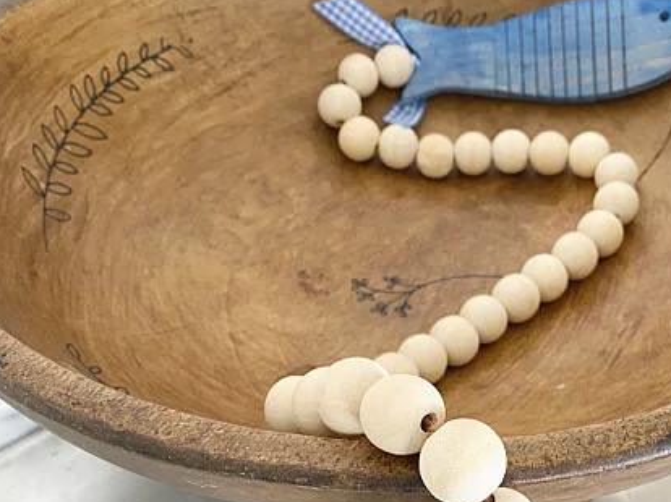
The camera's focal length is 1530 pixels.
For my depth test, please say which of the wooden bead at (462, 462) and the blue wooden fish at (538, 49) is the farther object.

Between the wooden bead at (462, 462) and the blue wooden fish at (538, 49), the more distant from the lens is the blue wooden fish.

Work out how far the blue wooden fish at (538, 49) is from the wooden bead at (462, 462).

The segment joining the blue wooden fish at (538, 49) and the wooden bead at (462, 462) has a length of 28 cm.

